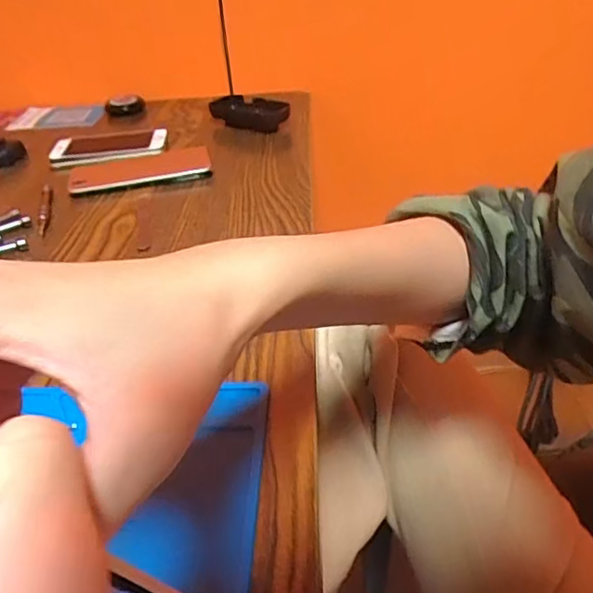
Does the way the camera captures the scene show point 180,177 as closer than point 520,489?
No

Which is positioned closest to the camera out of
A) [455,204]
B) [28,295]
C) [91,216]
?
[28,295]

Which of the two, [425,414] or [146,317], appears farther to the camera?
[425,414]

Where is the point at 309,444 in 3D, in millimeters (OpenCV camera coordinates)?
(7, 81, 313)

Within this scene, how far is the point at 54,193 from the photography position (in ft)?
1.948

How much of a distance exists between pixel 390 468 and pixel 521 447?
111 millimetres

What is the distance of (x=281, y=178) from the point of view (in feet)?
1.954

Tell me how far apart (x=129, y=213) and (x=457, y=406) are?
347 mm

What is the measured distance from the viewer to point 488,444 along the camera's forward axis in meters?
0.461

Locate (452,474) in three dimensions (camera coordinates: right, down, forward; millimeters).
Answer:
(124, 141, 454)

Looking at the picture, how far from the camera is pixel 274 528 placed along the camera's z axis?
27.3cm

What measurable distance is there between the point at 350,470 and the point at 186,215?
0.272 m

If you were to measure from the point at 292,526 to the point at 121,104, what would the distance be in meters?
0.719

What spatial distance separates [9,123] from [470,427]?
30.35 inches

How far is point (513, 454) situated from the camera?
465 mm

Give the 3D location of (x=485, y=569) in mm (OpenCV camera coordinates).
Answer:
(145, 208, 437)

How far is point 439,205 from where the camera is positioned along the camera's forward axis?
0.319 metres

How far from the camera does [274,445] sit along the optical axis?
1.047 ft

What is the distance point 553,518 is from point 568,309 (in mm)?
237

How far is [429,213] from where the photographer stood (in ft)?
1.045

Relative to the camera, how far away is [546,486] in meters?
0.467

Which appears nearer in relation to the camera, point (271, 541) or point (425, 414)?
point (271, 541)

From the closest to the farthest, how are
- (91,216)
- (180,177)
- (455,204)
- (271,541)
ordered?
(271,541) < (455,204) < (91,216) < (180,177)
